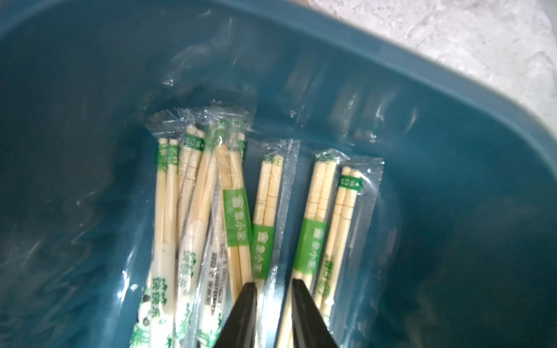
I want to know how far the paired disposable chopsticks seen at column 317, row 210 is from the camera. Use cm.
10
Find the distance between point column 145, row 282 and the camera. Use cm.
10
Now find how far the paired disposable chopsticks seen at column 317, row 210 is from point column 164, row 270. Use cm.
8
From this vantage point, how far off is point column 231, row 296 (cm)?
10
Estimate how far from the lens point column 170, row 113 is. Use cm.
9
